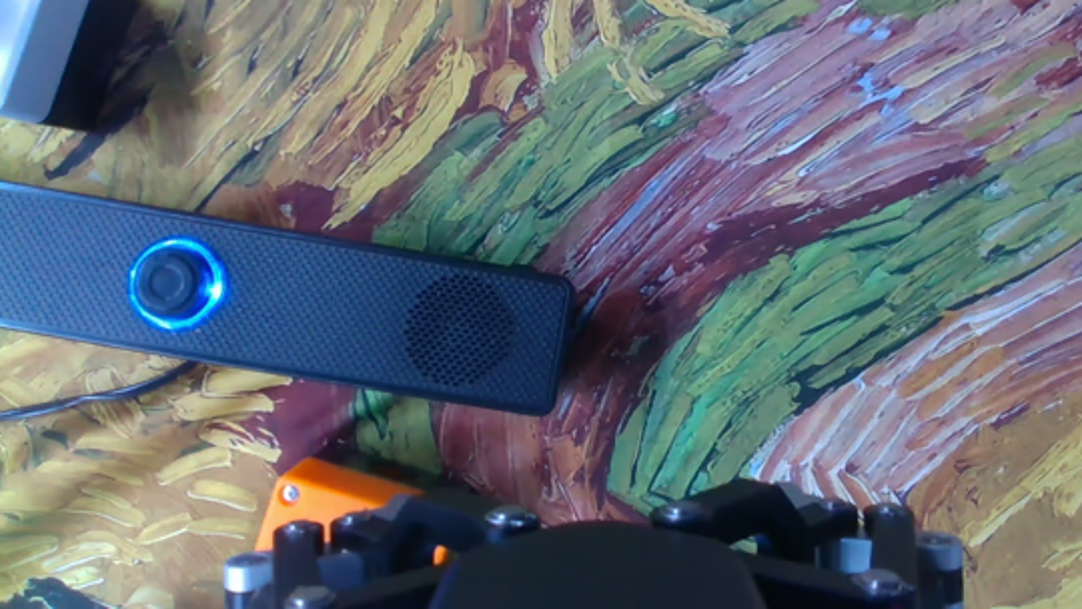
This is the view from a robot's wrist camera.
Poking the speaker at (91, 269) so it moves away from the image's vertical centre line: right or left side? right
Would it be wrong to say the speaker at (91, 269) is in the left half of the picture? no
